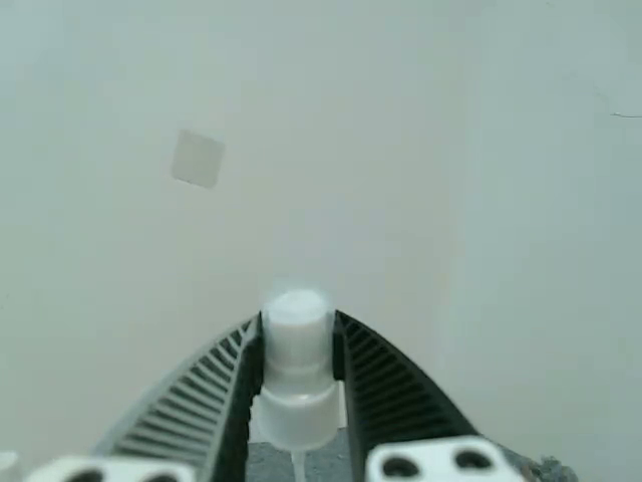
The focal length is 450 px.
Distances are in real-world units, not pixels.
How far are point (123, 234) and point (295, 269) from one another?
209mm

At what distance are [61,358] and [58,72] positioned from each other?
283mm

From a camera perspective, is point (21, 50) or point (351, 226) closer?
point (21, 50)

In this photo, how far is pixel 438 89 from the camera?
1.898 feet

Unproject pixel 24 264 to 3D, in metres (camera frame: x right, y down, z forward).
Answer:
(-0.284, 0.020, 0.438)

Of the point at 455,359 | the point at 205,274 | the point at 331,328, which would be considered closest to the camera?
the point at 331,328

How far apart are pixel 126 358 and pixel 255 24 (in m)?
0.39

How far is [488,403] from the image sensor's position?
72.1 cm

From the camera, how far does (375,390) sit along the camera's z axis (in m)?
0.10

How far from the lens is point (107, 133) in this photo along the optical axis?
0.45 m

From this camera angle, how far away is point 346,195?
580mm

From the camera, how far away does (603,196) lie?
60.5 centimetres

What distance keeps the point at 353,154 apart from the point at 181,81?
216 millimetres

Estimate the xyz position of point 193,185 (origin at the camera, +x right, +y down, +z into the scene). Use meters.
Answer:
(-0.140, -0.065, 0.504)

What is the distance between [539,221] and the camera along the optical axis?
0.66 meters

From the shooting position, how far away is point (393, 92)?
558 mm

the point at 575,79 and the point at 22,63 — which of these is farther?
the point at 575,79

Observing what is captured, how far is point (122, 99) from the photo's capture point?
0.45 metres

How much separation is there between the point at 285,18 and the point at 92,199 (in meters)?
0.28

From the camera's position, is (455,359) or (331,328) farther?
(455,359)

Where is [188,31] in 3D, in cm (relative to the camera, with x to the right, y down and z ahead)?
(-13.0, -21.1, 45.3)

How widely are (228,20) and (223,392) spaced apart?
458mm

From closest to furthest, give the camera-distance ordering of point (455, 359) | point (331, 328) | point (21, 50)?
point (331, 328) → point (21, 50) → point (455, 359)
